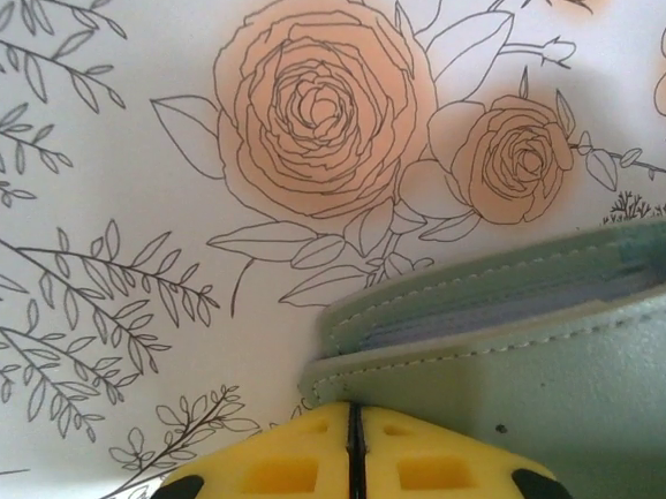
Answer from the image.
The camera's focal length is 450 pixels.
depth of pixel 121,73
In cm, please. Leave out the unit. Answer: 7.2
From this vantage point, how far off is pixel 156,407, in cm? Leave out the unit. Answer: 8.7
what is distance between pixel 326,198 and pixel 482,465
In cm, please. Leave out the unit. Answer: 5.1
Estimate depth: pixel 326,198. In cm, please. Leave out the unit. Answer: 8.5
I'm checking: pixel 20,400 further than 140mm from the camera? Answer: no
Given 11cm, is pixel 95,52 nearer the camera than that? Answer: yes
